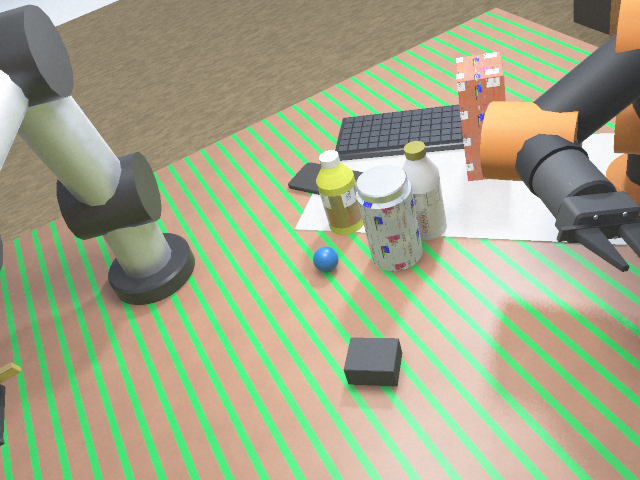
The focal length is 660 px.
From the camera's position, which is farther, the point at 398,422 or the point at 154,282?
the point at 154,282

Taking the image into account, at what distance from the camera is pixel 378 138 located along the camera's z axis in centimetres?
122.9

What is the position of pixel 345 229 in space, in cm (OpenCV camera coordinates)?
(4.1, -1.7, 106.7)

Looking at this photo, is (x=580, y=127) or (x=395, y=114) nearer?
(x=580, y=127)

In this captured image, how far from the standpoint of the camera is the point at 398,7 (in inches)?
143.62

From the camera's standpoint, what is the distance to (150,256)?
1.046 metres

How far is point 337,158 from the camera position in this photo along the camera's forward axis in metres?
1.002

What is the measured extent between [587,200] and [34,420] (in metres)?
0.792

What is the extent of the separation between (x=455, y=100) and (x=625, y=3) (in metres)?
0.560

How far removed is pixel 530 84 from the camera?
1.275 metres

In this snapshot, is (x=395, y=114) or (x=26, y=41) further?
(x=395, y=114)

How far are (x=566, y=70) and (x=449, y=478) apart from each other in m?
0.875

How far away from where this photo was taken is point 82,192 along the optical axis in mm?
925

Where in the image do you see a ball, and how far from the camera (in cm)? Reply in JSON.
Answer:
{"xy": [325, 259], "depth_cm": 99.7}

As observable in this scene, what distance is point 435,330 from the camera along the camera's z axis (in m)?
0.891

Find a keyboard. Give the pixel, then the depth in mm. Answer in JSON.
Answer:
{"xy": [399, 132], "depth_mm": 1231}

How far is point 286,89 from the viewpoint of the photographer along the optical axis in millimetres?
3254

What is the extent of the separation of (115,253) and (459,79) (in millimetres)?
594

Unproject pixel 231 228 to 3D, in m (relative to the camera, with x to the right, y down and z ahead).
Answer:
(-0.156, -0.020, 1.164)
